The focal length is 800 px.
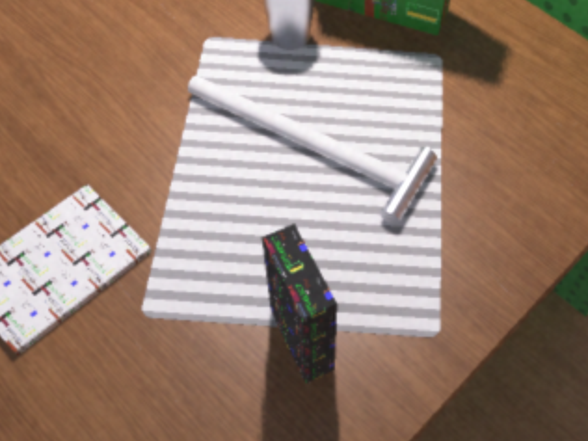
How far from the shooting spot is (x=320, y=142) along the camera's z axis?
1031mm

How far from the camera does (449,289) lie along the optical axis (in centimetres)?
94.7

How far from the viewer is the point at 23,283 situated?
959 millimetres

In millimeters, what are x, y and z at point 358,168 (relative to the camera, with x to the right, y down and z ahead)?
(83, -67, 1018)

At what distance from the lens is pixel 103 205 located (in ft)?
3.310

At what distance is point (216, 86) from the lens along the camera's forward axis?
108.3cm

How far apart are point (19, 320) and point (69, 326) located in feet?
0.175

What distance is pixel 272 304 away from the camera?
2.964 ft

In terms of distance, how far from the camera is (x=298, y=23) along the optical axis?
3.586ft

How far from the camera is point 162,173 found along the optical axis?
3.422ft

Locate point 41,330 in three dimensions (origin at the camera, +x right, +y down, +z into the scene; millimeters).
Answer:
(-275, 119, 930)

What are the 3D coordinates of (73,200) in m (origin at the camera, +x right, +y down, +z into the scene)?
(-0.266, -0.027, 1.014)

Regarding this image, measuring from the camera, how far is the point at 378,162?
1011mm
